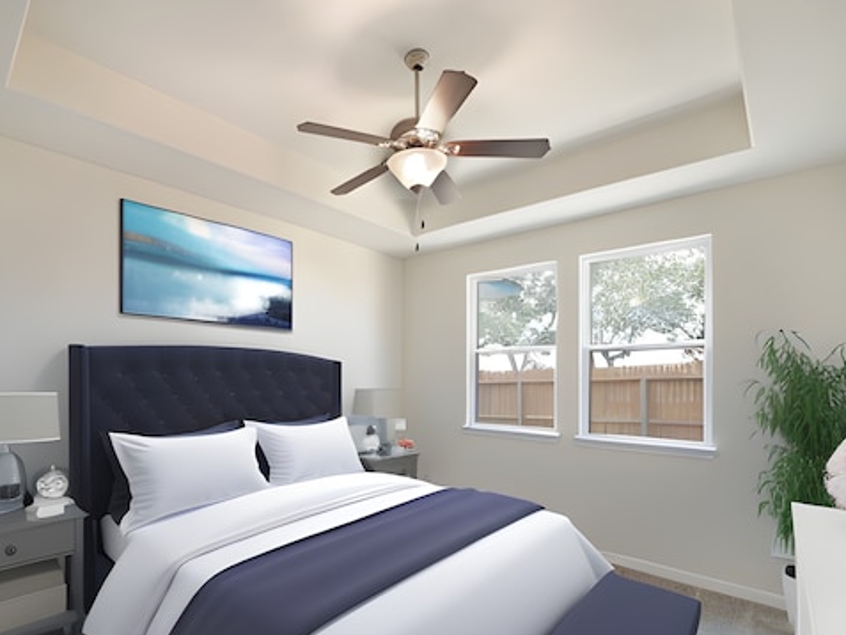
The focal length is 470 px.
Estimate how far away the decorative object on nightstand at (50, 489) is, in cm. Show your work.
Opposite edges: (52, 465), (52, 517)
True size ≈ 26.5 cm
Apparent size = 517 - 465 = 52 px
Distance = focal length * true size / apparent size = 470 * 26.5 / 52 = 239.5 cm
